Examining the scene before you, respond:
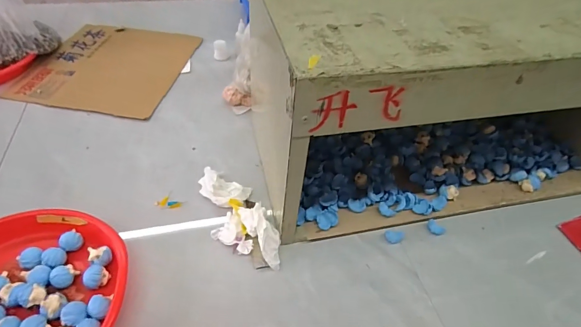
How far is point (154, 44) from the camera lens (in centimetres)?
84.8

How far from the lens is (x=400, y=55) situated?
34.2 centimetres

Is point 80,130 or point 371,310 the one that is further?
point 80,130

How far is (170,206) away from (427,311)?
394 millimetres

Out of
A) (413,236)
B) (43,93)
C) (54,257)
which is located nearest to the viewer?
(54,257)

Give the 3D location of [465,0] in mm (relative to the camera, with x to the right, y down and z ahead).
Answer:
(228, -213, 454)

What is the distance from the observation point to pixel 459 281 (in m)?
0.48

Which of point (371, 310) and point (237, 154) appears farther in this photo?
point (237, 154)

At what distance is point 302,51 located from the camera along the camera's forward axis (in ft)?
1.10

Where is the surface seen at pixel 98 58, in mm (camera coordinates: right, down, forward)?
(-443, -243, 801)

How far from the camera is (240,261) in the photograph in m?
0.48

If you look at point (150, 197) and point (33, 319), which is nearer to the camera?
point (33, 319)

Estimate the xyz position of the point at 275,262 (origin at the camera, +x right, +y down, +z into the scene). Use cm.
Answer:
(-2.0, 13.6, 47.7)

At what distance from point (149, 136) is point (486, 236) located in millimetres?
594

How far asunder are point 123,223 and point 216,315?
199 mm

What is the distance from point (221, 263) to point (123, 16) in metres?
0.84

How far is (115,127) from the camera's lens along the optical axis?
651 millimetres

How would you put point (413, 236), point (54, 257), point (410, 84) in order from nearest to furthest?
1. point (410, 84)
2. point (54, 257)
3. point (413, 236)

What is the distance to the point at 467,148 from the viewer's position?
2.043 ft

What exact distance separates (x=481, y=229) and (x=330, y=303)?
0.892 feet

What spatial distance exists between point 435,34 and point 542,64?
110mm

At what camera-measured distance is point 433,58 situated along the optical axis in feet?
1.13

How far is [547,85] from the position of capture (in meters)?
0.38
